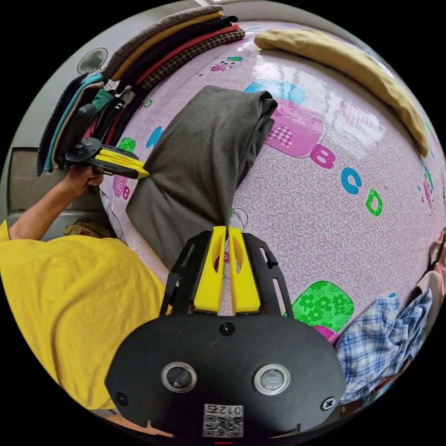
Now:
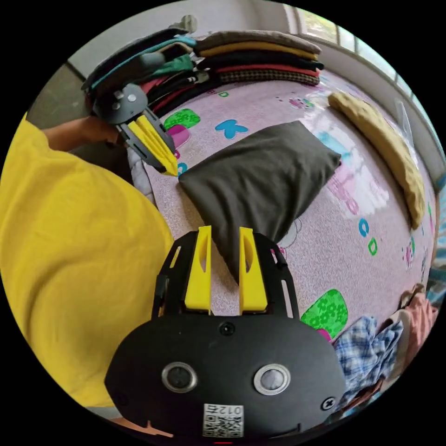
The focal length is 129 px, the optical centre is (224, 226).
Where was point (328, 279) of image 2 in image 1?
[307, 272]
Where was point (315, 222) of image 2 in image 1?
[266, 204]
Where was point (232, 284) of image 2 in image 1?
hidden
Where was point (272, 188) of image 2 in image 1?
[192, 192]
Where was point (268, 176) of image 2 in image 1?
[184, 180]
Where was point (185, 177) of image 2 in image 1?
[131, 214]
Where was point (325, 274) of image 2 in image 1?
[300, 266]
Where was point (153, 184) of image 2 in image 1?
[121, 224]
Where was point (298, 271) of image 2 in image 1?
hidden
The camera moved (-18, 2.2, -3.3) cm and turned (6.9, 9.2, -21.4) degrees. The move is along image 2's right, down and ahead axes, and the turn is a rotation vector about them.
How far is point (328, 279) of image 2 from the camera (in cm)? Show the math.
Match in image 1: (307, 272)
Lens distortion: too large to triangulate
Depth by eye: about 23.7 cm
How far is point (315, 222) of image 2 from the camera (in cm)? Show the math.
Match in image 1: (266, 204)
Lens distortion: too large to triangulate
Depth by eye: about 27.1 cm
